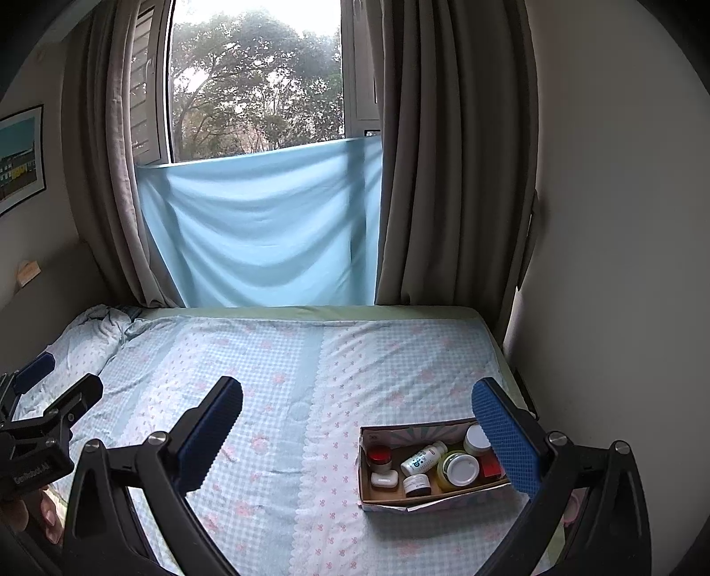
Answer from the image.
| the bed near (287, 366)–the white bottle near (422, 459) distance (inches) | 19 |
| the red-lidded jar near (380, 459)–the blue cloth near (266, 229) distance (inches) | 39 |
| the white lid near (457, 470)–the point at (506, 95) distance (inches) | 42 |
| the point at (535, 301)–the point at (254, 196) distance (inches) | 47 |
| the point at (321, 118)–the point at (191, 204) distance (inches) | 28 |
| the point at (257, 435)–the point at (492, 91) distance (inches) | 50 |
